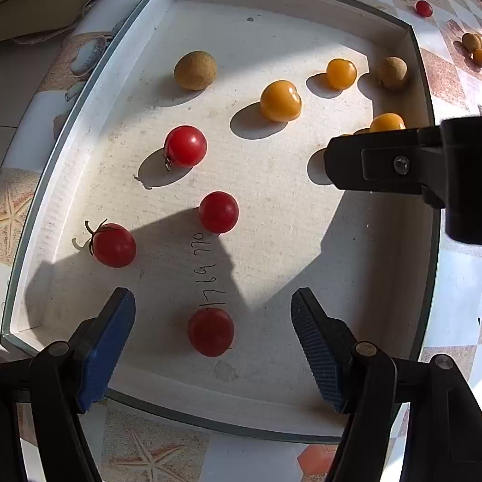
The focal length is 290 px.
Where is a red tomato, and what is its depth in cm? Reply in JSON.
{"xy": [211, 330], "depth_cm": 12.5}
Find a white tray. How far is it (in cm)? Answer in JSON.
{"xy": [365, 251], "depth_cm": 14.6}
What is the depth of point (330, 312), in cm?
14.0
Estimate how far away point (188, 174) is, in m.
0.16
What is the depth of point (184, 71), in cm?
15.4
